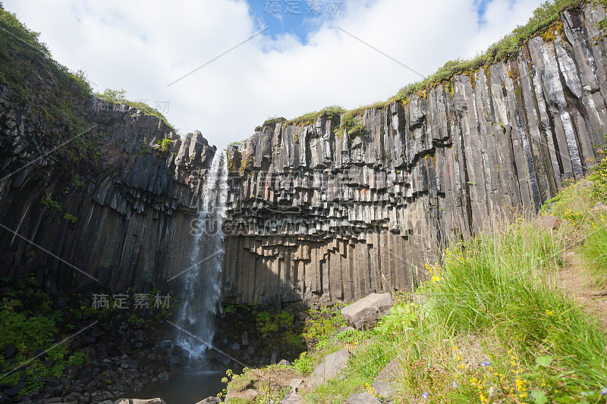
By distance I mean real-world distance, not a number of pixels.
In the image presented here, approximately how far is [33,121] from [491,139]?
16.7 metres

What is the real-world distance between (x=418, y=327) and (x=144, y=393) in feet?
36.5

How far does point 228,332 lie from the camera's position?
646 inches

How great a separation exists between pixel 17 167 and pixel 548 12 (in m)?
19.3

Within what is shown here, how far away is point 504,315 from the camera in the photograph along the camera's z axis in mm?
2824

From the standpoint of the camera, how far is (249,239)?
57.3 feet

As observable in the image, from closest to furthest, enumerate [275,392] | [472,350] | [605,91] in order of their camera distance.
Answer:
1. [472,350]
2. [275,392]
3. [605,91]

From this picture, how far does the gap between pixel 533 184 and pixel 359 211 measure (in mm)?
7253

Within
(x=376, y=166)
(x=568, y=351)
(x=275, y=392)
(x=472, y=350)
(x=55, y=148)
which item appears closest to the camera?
(x=568, y=351)

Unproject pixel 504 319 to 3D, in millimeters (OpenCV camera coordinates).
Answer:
(1755, 1024, 2801)

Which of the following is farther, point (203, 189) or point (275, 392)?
point (203, 189)

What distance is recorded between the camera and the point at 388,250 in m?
15.2

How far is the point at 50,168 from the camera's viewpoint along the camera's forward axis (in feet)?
40.6

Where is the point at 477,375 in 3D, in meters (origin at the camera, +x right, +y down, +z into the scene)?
(1.34, 1.34, 2.47)

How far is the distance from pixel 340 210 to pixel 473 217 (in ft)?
20.2

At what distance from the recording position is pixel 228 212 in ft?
57.2

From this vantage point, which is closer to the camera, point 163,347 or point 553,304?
point 553,304

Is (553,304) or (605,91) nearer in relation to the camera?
(553,304)

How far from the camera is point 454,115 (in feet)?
44.0

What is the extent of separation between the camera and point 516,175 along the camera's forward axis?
428 inches

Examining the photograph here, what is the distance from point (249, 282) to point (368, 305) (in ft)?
36.1

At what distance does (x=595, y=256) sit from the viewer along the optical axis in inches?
133

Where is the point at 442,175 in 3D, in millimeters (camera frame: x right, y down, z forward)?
(5751, -1097, 13281)
